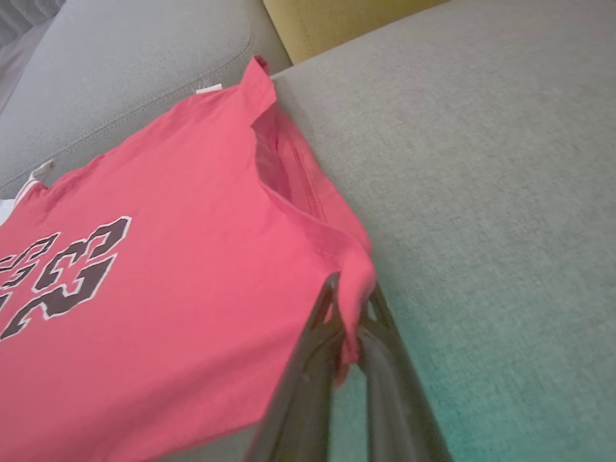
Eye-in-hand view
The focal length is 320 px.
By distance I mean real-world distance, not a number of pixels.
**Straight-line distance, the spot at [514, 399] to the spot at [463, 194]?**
Roughly 4.2 inches.

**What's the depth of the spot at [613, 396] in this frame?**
Roughly 4.0 inches.

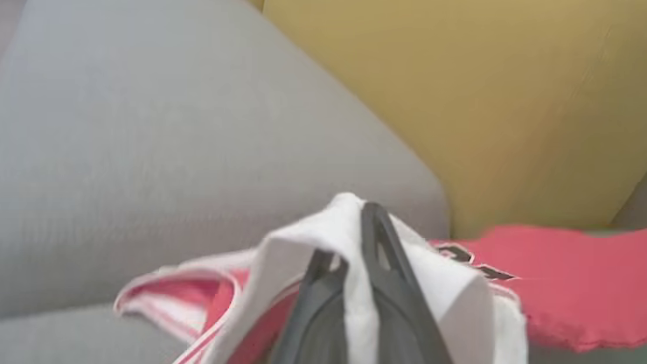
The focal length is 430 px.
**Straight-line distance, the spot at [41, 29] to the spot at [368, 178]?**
Roughly 23.0 inches.

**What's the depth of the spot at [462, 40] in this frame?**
Roughly 24.3 inches.

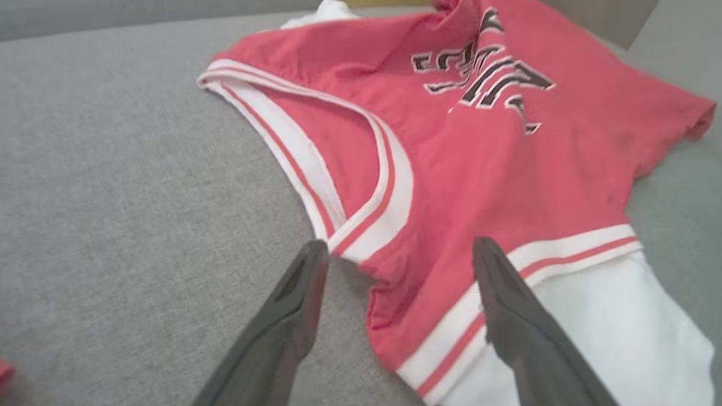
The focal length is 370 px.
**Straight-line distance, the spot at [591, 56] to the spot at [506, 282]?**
Roughly 13.0 inches.

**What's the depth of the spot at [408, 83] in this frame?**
Roughly 10.1 inches.

